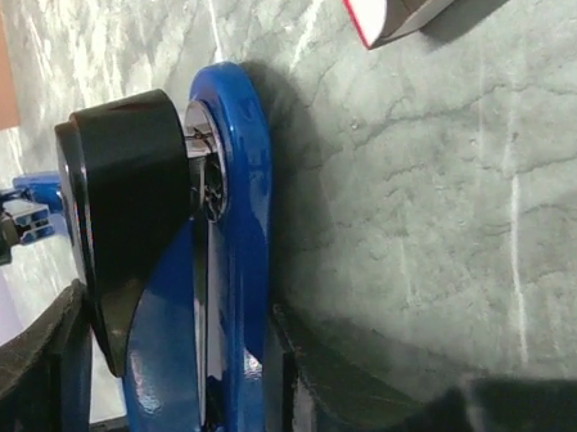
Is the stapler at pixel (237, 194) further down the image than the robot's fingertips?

No.

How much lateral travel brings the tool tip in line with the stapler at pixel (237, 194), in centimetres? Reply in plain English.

The lateral offset of the stapler at pixel (237, 194) from the gripper fingertips is 1.1 cm right.

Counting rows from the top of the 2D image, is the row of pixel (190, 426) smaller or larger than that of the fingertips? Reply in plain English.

The row number is larger for pixel (190, 426).

